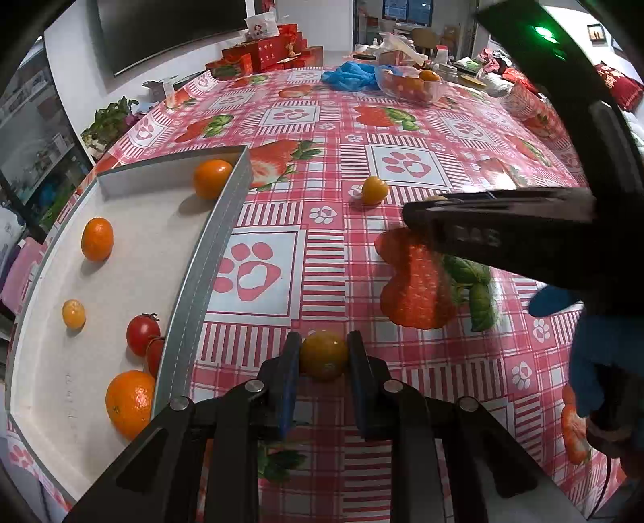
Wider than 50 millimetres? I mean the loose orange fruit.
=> No.
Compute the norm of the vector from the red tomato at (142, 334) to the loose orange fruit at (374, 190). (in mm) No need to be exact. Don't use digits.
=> One hundred eighty millimetres.
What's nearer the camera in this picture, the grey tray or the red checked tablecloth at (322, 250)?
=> The grey tray.
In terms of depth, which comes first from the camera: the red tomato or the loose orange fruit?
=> The red tomato.
